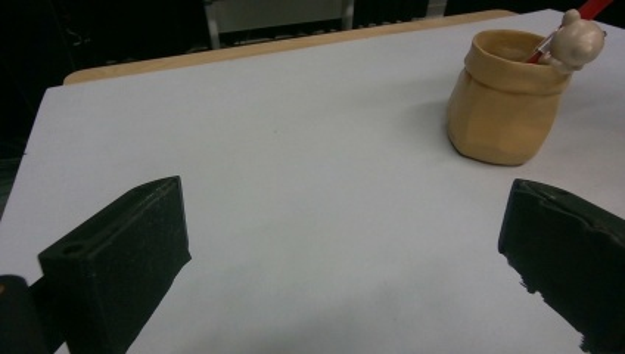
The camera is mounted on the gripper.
- the tan pen holder at <504, 99> longest visible dimension: 11.0 centimetres
- the tan pen holder at <504, 99> depth from viewpoint: 22.0 centimetres
